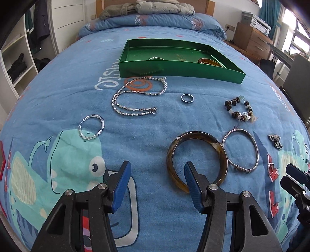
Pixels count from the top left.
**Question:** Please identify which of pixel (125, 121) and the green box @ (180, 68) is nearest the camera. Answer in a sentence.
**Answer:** Between pixel (125, 121) and the green box @ (180, 68), the one that comes first in depth is pixel (125, 121).

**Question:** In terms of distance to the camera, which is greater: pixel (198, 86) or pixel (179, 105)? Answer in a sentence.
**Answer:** Checking pixel (198, 86) against pixel (179, 105), the farther from the camera turns out to be pixel (198, 86).

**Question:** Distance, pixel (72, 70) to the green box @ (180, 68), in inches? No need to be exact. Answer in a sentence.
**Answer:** As the crow flies, pixel (72, 70) to the green box @ (180, 68) is 12 inches.

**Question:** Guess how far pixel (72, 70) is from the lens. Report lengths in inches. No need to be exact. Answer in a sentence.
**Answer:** In this image, the depth of pixel (72, 70) is roughly 10 inches.

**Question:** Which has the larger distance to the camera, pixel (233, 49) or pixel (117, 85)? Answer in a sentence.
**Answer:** As for pixel (233, 49) and pixel (117, 85), the farther away is pixel (233, 49).

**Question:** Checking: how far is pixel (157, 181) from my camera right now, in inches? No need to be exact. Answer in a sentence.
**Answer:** Seen from the camera, pixel (157, 181) lies at a depth of 5 inches.

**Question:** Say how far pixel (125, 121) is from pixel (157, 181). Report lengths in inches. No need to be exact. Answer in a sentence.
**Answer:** A string stretched from pixel (125, 121) to pixel (157, 181) would measure 3 inches.

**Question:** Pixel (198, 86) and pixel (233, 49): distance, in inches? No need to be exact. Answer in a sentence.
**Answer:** The real-world distance between pixel (198, 86) and pixel (233, 49) is approximately 33 inches.

